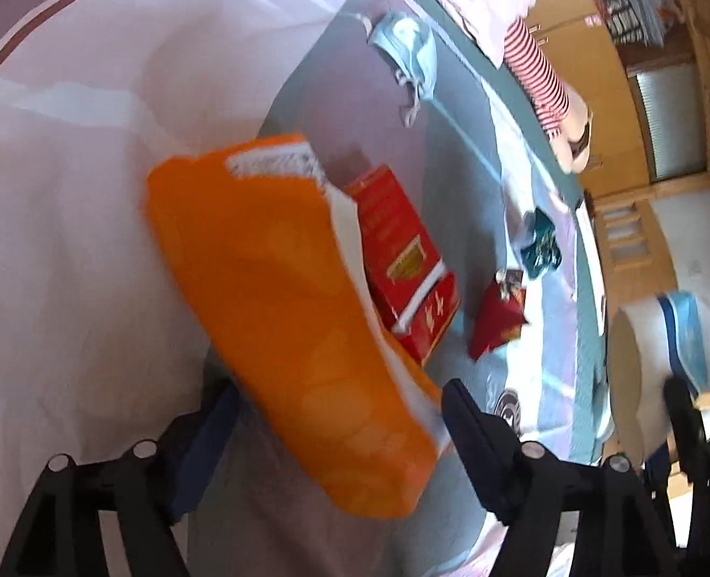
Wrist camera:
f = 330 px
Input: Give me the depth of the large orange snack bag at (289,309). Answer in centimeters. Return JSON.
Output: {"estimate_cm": 9.3}
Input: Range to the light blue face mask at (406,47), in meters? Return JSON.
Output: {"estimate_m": 0.215}
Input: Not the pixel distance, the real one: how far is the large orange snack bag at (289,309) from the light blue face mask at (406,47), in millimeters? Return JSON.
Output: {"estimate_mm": 246}
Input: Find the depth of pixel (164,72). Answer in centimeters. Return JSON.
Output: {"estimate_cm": 10.2}
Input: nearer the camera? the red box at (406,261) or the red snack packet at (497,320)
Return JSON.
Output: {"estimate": "red box"}
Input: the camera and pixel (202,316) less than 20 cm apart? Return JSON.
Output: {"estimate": true}
